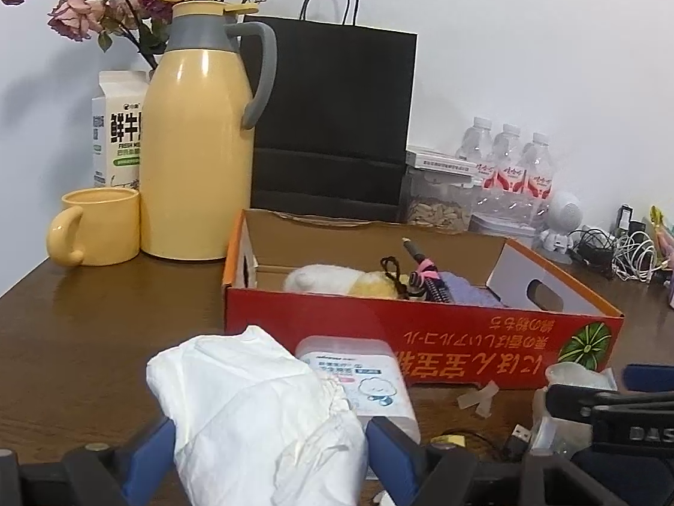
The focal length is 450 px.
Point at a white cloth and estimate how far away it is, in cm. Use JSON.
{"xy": [269, 438], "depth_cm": 13.1}
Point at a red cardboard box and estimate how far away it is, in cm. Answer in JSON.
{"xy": [552, 319], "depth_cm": 28.4}
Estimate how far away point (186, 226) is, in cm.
49.9
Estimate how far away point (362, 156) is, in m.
0.607
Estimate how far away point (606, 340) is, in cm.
29.7
